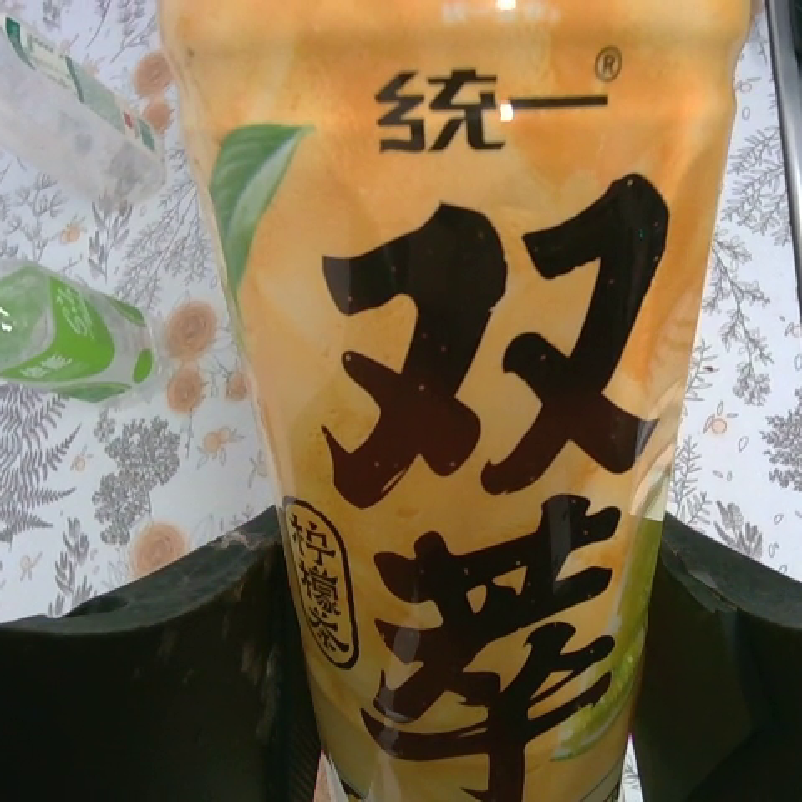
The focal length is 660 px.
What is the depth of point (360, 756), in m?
0.091
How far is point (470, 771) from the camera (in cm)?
8.1
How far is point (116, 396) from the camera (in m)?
0.440
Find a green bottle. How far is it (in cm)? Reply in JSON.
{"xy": [24, 324], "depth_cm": 33.3}
